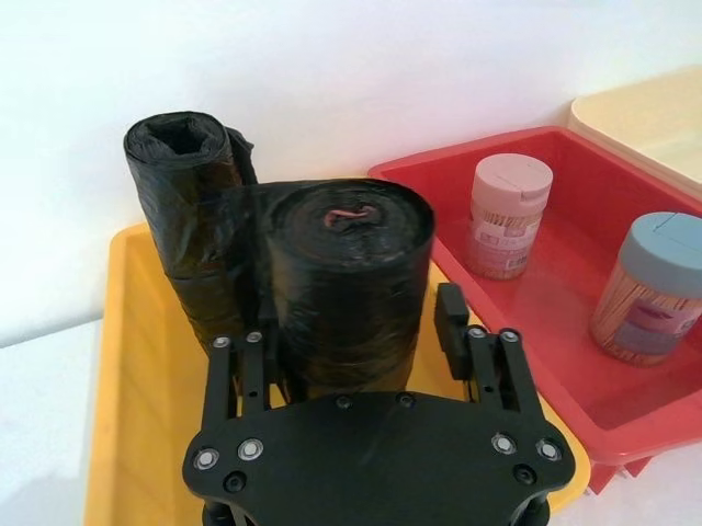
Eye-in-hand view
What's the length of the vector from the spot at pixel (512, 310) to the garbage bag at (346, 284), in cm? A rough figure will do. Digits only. 23
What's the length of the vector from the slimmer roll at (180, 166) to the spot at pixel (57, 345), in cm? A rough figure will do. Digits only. 22
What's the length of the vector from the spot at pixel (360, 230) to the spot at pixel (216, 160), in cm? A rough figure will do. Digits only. 7
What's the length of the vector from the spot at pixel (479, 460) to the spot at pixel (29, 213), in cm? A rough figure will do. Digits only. 28
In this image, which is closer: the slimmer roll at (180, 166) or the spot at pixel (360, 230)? spot at pixel (360, 230)
